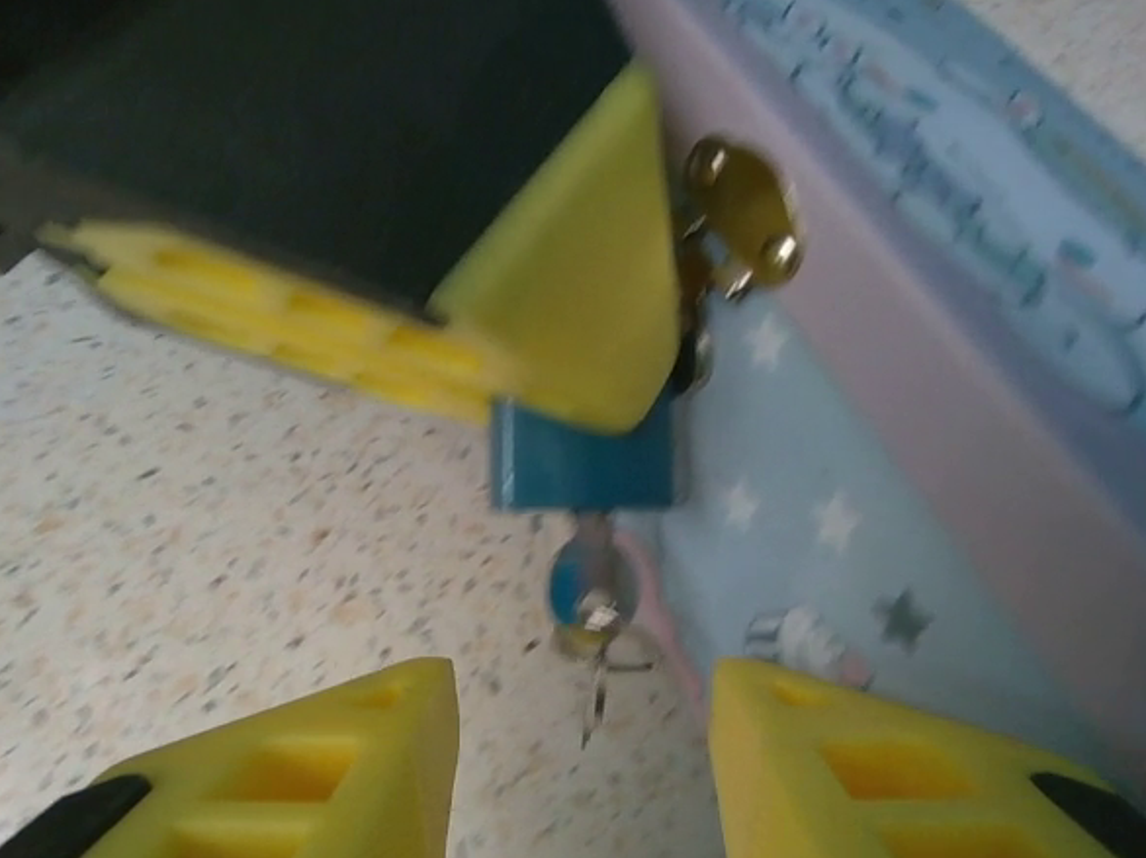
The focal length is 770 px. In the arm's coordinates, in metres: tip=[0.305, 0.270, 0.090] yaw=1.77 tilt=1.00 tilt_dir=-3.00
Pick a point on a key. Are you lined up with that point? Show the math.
Key: at (589, 591)
Going straight down, the gripper lands at: (554, 770)
Offset right in the picture: about 0.001 m
Offset up in the picture: about 0.013 m
Picture right, in the arm's axes = (cos(yaw), sin(yaw)) = (cos(1.77), sin(1.77)) = (-0.198, 0.980)
Picture up, in the arm's axes = (-sin(yaw), cos(yaw)) = (-0.980, -0.198)
Move = offset right * picture right + offset up * picture up = 0.001 * (-0.198, 0.980) + 0.013 * (-0.980, -0.198) = (-0.013, -0.002) m
Goal = tip + move = (0.305, 0.270) + (-0.013, -0.002) = (0.292, 0.268) m
Length of the move = sqrt((-0.013)^2 + (-0.002)^2) = 0.013 m
Lined up (within 0.02 m)? 0.013 < 0.02, so yes
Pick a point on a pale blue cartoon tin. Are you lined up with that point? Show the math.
Pale blue cartoon tin: at (922, 425)
Going straight down, the gripper lands at: (554, 770)
Offset right in the picture: about 0.034 m
Offset up in the picture: about 0.022 m
Picture right, in the arm's axes = (cos(yaw), sin(yaw)) = (cos(1.77), sin(1.77)) = (-0.198, 0.980)
Picture up, in the arm's axes = (-sin(yaw), cos(yaw)) = (-0.980, -0.198)
Move = offset right * picture right + offset up * picture up = 0.034 * (-0.198, 0.980) + 0.022 * (-0.980, -0.198) = (-0.028, 0.029) m
Goal = tip + move = (0.305, 0.270) + (-0.028, 0.029) = (0.277, 0.299) m
Length of the move = sqrt((-0.028)^2 + 0.029^2) = 0.040 m
Lined up (within 0.02 m)? 0.040 >= 0.02, so no
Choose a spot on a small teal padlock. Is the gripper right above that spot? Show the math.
Small teal padlock: at (585, 464)
Going straight down, the gripper lands at: (554, 770)
Offset right in the picture: about 0.000 m
Offset up in the picture: about 0.025 m
Picture right, in the arm's axes = (cos(yaw), sin(yaw)) = (cos(1.77), sin(1.77)) = (-0.198, 0.980)
Picture up, in the arm's axes = (-sin(yaw), cos(yaw)) = (-0.980, -0.198)
Move = offset right * picture right + offset up * picture up = 0.000 * (-0.198, 0.980) + 0.025 * (-0.980, -0.198) = (-0.025, -0.005) m
Goal = tip + move = (0.305, 0.270) + (-0.025, -0.005) = (0.280, 0.265) m
Length of the move = sqrt((-0.025)^2 + (-0.005)^2) = 0.025 m
Lined up (within 0.02 m)? 0.025 >= 0.02, so no
